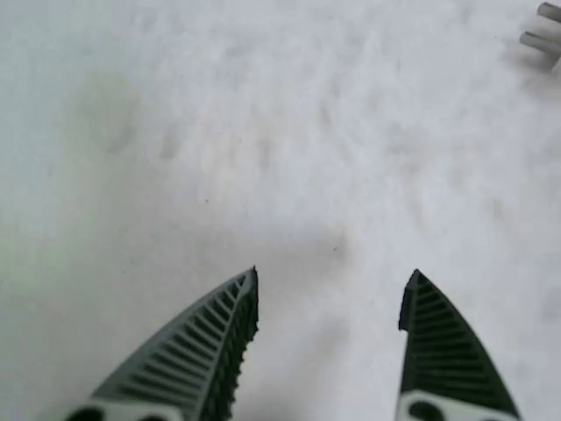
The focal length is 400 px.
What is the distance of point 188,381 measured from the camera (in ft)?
0.270

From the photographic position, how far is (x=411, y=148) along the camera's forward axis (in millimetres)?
137

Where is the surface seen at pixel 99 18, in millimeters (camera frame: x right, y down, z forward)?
(-69, -75, 161)

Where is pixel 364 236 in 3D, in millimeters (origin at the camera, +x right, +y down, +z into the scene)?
(32, 11, 137)

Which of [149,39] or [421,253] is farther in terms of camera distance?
[149,39]

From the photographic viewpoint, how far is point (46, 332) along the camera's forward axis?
0.504 feet

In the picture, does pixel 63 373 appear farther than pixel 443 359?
Yes

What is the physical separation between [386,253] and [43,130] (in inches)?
5.59

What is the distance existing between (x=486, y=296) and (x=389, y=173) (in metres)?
0.050

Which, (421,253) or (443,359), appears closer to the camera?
(443,359)

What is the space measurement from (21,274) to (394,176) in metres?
0.147

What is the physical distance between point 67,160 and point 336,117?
107 mm

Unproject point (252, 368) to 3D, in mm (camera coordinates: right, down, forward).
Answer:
(-7, 56, 138)

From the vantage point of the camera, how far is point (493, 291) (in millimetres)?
130

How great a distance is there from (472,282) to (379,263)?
3.0cm

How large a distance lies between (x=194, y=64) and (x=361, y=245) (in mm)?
92

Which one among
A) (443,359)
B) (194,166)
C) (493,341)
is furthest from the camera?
(194,166)

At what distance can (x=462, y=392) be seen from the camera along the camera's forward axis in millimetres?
80

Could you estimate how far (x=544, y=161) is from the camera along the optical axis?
130 millimetres

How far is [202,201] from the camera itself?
0.486ft

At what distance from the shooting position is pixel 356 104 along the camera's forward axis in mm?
141

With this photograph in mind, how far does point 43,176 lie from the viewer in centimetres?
16.1

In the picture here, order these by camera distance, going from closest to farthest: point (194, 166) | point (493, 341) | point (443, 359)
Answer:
point (443, 359), point (493, 341), point (194, 166)
